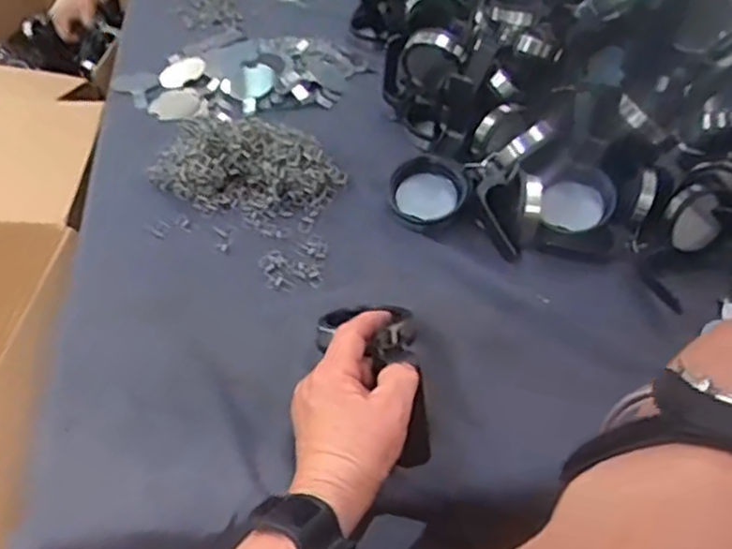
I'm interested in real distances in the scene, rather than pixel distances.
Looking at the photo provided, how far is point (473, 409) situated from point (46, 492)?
0.28 m

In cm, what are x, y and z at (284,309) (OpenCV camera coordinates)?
(-6.4, 2.8, 55.8)

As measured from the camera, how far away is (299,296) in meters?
0.57

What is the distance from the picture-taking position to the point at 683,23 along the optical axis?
65.4cm

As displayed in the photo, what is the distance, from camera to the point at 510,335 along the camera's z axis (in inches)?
21.34

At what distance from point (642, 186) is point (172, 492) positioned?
1.537 feet

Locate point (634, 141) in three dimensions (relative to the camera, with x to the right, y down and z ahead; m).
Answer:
(0.239, -0.118, 0.636)

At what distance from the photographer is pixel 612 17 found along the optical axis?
663 mm

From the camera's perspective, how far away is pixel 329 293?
569 millimetres

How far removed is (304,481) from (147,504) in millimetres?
110

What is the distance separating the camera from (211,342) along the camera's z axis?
52.0cm

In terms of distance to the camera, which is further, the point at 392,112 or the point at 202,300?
the point at 392,112

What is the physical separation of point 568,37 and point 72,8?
0.86m

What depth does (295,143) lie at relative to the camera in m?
0.64

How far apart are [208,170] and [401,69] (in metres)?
0.25

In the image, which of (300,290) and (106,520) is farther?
(300,290)

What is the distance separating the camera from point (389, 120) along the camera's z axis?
0.77 metres

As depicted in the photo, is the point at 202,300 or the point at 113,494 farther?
the point at 202,300

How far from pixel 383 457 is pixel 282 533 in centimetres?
8.2

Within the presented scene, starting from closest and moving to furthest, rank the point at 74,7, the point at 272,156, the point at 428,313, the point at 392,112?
the point at 428,313
the point at 272,156
the point at 392,112
the point at 74,7

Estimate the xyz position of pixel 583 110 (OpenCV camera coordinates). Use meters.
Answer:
(0.191, -0.145, 0.626)

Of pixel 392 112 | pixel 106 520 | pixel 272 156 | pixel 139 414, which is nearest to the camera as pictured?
pixel 106 520

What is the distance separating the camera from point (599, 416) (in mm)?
487
